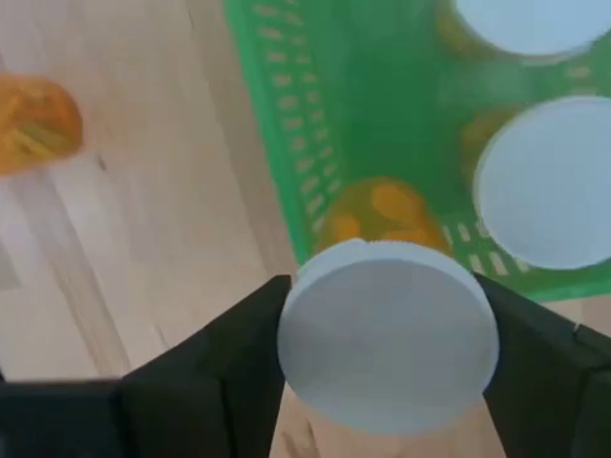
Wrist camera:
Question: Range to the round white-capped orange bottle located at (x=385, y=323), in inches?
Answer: 3.0 inches

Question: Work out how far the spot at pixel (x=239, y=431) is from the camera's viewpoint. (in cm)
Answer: 7.7 centimetres

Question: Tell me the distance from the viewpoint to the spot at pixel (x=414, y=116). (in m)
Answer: 0.165 metres

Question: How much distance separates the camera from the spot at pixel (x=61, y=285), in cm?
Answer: 23.2 centimetres

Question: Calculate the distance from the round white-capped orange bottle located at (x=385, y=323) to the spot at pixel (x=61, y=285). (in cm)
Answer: 21.3 centimetres

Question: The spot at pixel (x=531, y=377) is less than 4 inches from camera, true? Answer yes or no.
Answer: yes

